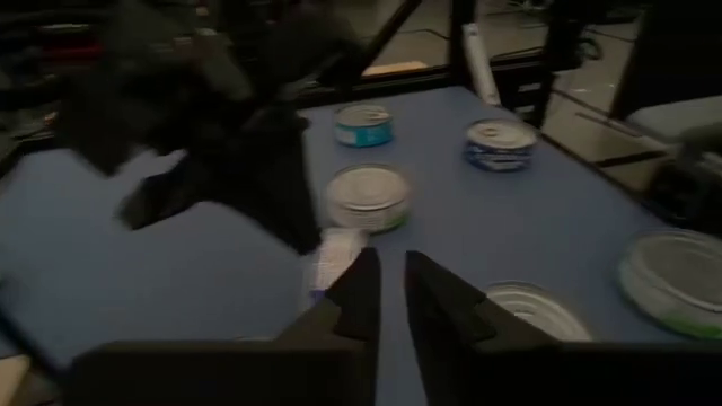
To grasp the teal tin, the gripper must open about 7.8 cm.
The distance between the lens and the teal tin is 49.6 cm.
